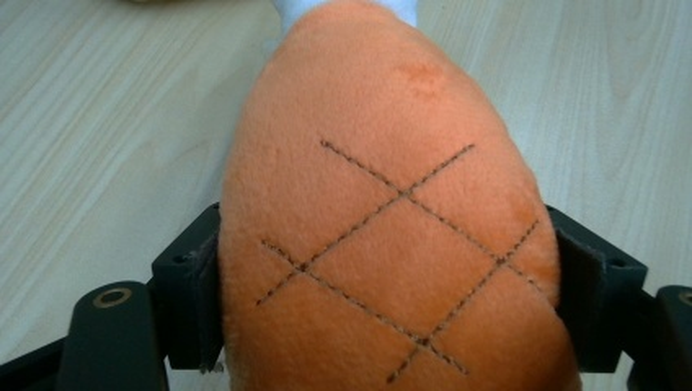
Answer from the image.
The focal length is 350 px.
If I'm looking through this camera, how far away is the spot at pixel (230, 51)?
Answer:
16.4 cm
How far is the spot at pixel (601, 101) from where the picture was taken?
Answer:
16.7 cm
Work out how far the orange plush at (384, 245) is from the camera's viewpoint.
Answer:
6.1 cm
Tell me: the spot at pixel (420, 240) or the spot at pixel (211, 23), which is nearer the camera?
Answer:
The spot at pixel (420, 240)
Which object, the spot at pixel (518, 49) or the spot at pixel (431, 360), has more distance to the camera?
Answer:
The spot at pixel (518, 49)
What's the spatial distance between the spot at pixel (211, 23) and the orange plush at (384, 245)?
Answer:
15.7 cm
How far off is the spot at pixel (479, 129) from whoever took this picture?
Answer:
6.7 cm
